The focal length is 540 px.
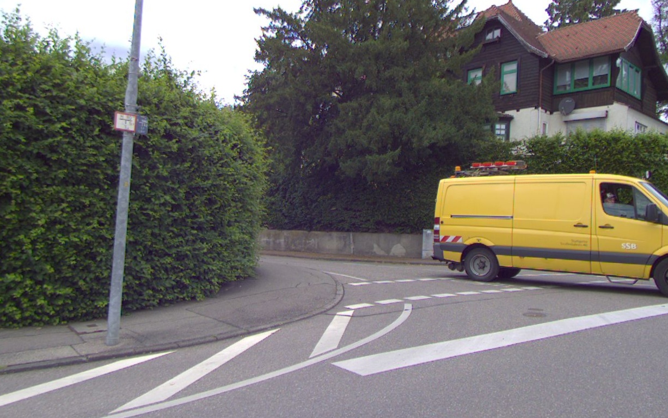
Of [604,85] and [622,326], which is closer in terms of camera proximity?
[622,326]

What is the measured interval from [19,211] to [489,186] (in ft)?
32.1

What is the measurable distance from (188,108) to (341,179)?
54.1ft

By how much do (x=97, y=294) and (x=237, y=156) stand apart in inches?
181

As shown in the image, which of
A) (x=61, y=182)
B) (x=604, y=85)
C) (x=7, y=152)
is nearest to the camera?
(x=7, y=152)

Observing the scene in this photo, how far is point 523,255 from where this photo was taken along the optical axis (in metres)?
12.2

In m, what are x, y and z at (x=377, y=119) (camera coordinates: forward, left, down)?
(19.74, -1.50, -3.13)

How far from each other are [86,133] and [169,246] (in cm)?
204

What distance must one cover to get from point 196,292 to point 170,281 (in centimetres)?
62

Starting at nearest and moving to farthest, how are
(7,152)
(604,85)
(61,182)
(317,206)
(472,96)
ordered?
1. (7,152)
2. (61,182)
3. (472,96)
4. (317,206)
5. (604,85)

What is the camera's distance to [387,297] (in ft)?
31.1

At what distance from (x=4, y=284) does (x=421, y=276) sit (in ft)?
29.2

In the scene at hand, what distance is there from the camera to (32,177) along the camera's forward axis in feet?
22.4

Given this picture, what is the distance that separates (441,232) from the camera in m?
13.3

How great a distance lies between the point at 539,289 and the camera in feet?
36.6

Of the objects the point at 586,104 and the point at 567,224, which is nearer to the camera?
the point at 567,224

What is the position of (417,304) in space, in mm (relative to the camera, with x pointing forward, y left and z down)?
(8780, -1297, 1464)

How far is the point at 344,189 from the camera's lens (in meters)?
25.2

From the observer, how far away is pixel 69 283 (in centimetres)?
713

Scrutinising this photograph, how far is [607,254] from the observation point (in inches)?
446

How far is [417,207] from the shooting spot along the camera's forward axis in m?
23.6

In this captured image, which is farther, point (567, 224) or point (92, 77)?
point (567, 224)

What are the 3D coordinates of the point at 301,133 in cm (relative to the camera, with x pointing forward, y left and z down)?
(2415, 149, -328)
